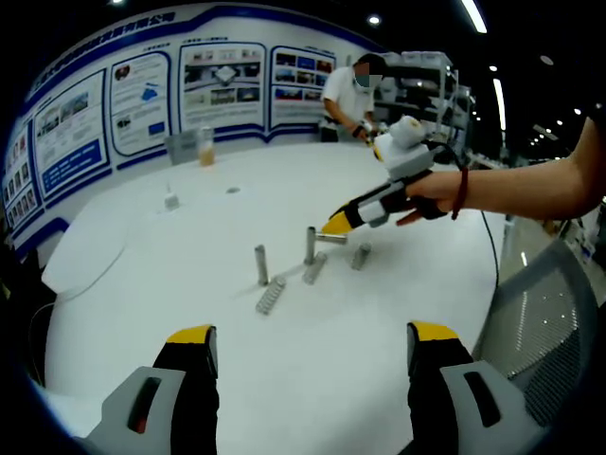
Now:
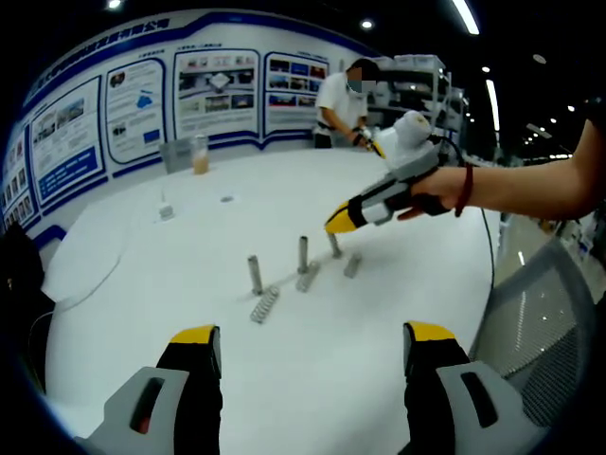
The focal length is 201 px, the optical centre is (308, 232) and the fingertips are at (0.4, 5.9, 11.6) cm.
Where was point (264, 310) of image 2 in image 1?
[270, 301]
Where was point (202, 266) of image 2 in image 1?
[206, 257]
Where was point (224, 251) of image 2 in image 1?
[230, 242]
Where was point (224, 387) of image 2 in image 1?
[224, 382]
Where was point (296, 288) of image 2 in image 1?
[303, 280]
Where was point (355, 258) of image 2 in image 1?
[363, 249]
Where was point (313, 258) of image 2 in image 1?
[320, 249]
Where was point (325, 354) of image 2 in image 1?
[330, 348]
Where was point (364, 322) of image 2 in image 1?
[369, 317]
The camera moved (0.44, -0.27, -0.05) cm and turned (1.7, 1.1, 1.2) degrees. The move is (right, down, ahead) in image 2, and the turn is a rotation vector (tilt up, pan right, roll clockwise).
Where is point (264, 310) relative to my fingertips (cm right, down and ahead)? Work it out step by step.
Same point in image 1: (270, 301)
Lens distortion: small
Without the rotation = (270, 301) rotated by (-1.7, -1.1, -1.2) degrees = (267, 309)
Disparity in x = 267 - 264 = 3 px, too small to triangulate
Depth by eye ≈ 22.5 cm
Right of the camera ≈ -5.2 cm
Down from the camera ≈ 9.4 cm
From the fingertips = (right, down, depth) - fingertips = (-5.2, 9.4, 22.5) - (0.4, 5.9, 11.6) = (-5.6, 3.5, 10.9) cm
Between the fingers? no
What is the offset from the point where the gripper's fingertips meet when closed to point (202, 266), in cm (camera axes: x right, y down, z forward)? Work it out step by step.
Same point in image 1: (206, 257)
Lens distortion: too large to triangulate
Depth by eye ≈ 28.7 cm
Right of the camera ≈ -17.0 cm
Down from the camera ≈ 5.5 cm
From the fingertips = (right, down, depth) - fingertips = (-17.0, 5.5, 28.7) - (0.4, 5.9, 11.6) = (-17.4, -0.4, 17.1) cm
Between the fingers? no
